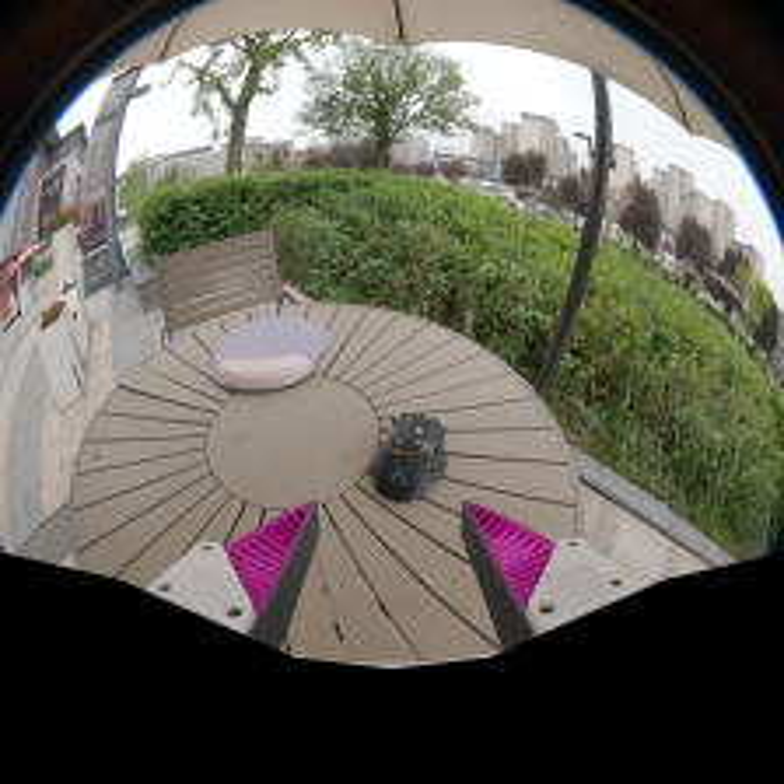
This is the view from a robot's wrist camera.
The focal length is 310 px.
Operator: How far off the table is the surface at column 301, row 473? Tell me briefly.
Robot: Measured up from the table, the surface at column 301, row 473 is at 0 mm.
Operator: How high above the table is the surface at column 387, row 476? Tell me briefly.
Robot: Measured up from the table, the surface at column 387, row 476 is at 22 mm.
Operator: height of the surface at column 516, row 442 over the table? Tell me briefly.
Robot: Relative to the table, the height of the surface at column 516, row 442 is 0 mm.
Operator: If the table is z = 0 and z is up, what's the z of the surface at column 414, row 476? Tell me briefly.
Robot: Relative to the table, the height of the surface at column 414, row 476 is 28 mm.
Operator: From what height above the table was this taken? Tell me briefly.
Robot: The camera is 312 mm above the table.
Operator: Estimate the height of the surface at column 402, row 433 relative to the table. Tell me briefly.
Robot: Measured up from the table, the surface at column 402, row 433 is at 40 mm.
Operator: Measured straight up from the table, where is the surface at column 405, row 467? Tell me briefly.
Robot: The surface at column 405, row 467 is 34 mm above the table.
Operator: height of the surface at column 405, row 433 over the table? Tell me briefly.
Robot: The surface at column 405, row 433 is 40 mm above the table.
